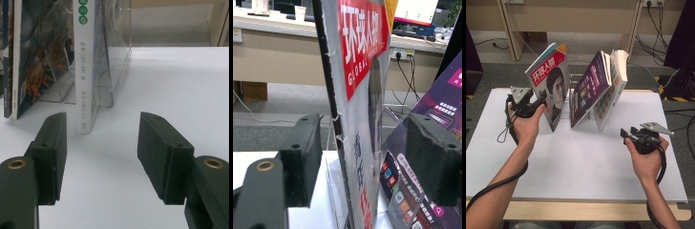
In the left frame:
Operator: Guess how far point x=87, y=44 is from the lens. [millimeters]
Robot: approx. 175 mm
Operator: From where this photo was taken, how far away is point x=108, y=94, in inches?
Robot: approx. 11.1 in
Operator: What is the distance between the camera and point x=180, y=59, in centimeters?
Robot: approx. 36.9 cm
